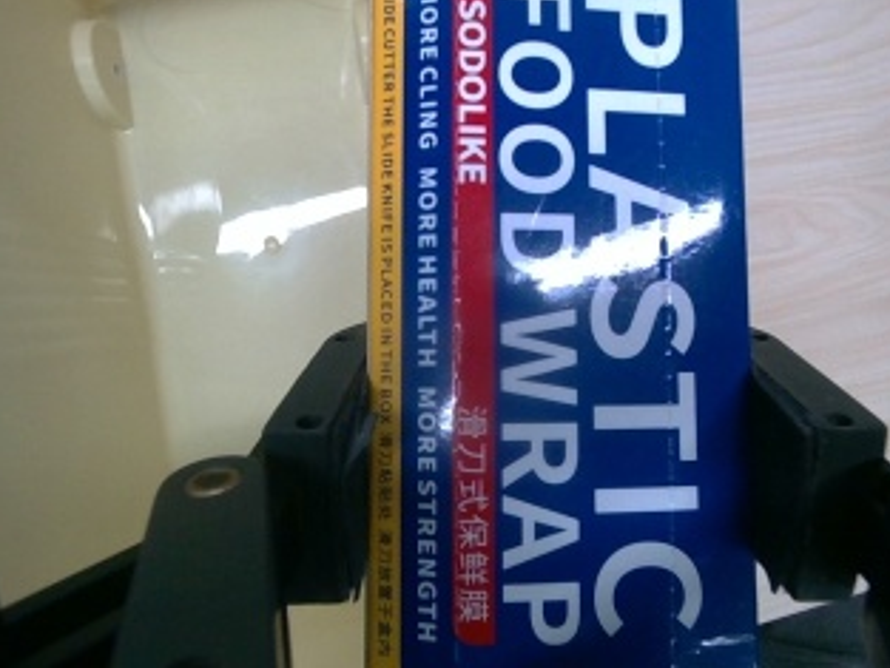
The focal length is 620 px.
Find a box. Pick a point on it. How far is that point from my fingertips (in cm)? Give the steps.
Where the fingertips would meet: pixel (539, 368), depth ~ 11.4 cm
Box: pixel (558, 319), depth ~ 8.6 cm
Ahead = object depth - fingertip depth = 8.6 - 11.4 = -2.8 cm
Right of the fingertips ~ 0.0 cm
Down from the fingertips ~ -0.9 cm
Total distance = sqrt(ahead**2 + right**2 + down**2) = sqrt((-2.8)**2 + 0.0**2 + (-0.9)**2) = 2.9 cm
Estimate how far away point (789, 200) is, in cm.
38.8
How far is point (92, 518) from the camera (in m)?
0.247
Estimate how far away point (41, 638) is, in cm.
6.0
